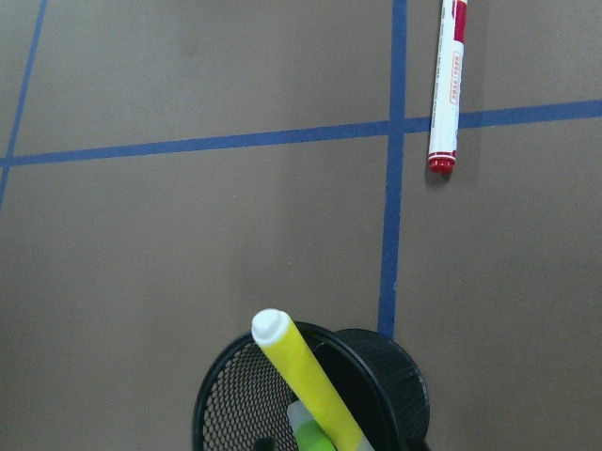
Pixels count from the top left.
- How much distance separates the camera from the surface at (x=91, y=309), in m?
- roughly 0.360 m
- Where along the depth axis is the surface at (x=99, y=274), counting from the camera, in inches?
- roughly 14.3 in
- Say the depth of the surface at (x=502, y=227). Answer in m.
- roughly 0.245 m
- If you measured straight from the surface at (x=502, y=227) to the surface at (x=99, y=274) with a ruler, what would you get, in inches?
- roughly 12.2 in
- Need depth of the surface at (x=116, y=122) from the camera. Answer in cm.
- roughly 39.4 cm
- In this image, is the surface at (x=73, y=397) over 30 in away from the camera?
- no
